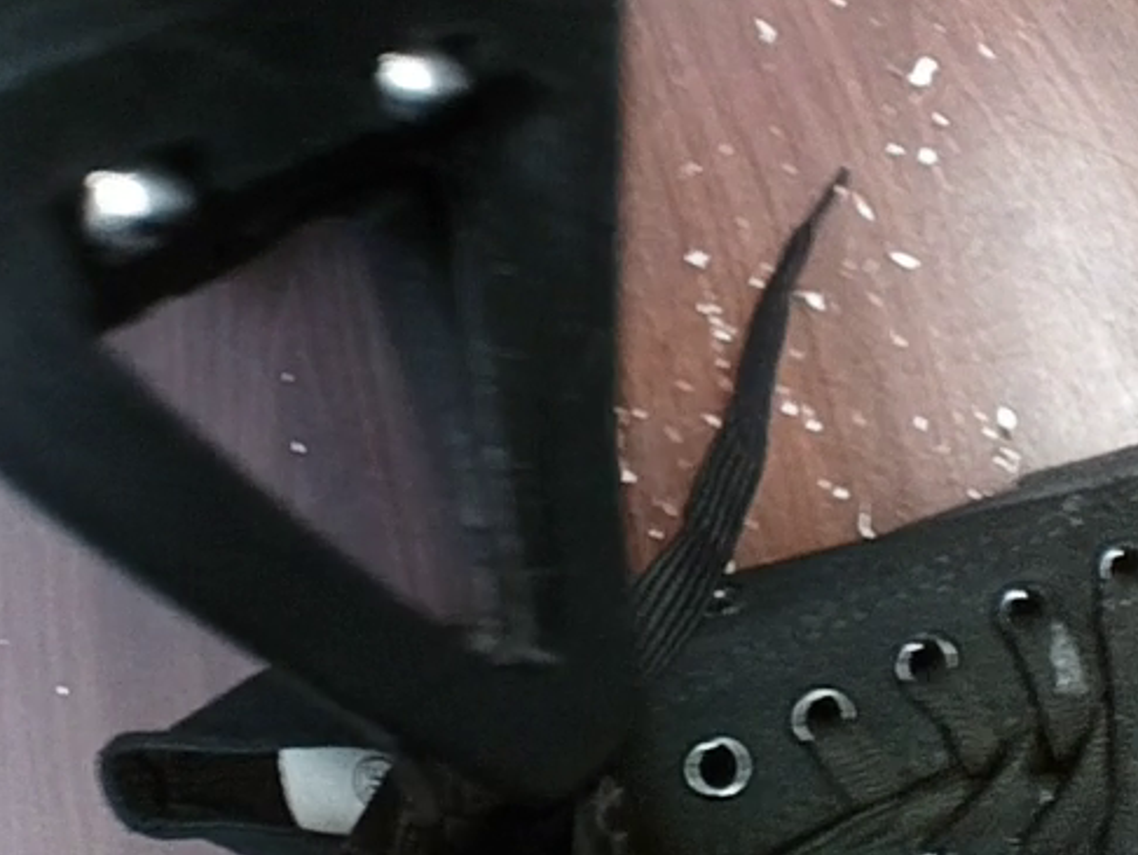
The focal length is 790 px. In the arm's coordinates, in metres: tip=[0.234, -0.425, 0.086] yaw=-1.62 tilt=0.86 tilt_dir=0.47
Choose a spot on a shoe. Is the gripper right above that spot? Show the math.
Shoe: at (949, 715)
Spot straight below the gripper: (507, 787)
Error right in the picture ≈ 0.055 m
Error up in the picture ≈ 0.006 m
Picture right, in the arm's axes = (cos(yaw), sin(yaw)) = (cos(-1.62), sin(-1.62)) = (-0.049, -0.999)
Picture up, in the arm's axes = (-sin(yaw), cos(yaw)) = (0.999, -0.049)
Move = error right × picture right + error up × picture up = 0.055 × (-0.049, -0.999) + 0.006 × (0.999, -0.049) = (0.003, -0.055) m
Goal = tip + move = (0.234, -0.425) + (0.003, -0.055) = (0.237, -0.480) m
Length of the move = √(0.003² + (-0.055)²) = 0.055 m
Lined up (within 0.02 m)? 0.055 ≥ 0.02, so no
